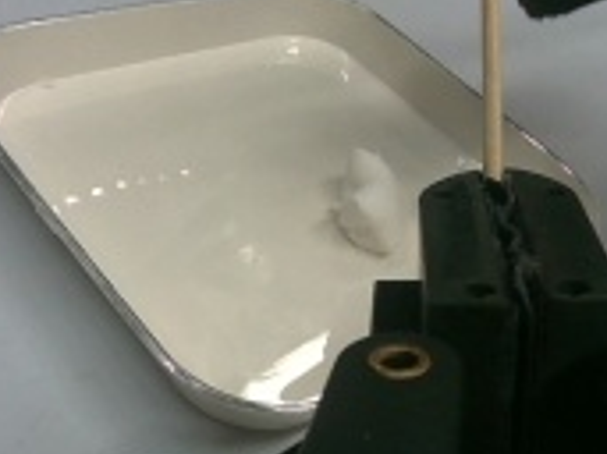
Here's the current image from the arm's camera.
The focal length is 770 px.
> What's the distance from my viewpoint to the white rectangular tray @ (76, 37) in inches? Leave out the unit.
9.8
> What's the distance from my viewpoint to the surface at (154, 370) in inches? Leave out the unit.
7.3
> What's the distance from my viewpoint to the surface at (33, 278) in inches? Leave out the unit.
7.7
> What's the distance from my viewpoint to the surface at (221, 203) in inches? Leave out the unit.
8.9
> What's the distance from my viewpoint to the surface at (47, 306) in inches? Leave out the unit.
7.6
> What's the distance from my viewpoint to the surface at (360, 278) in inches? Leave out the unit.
8.5
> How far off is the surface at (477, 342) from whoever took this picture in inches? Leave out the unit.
3.0
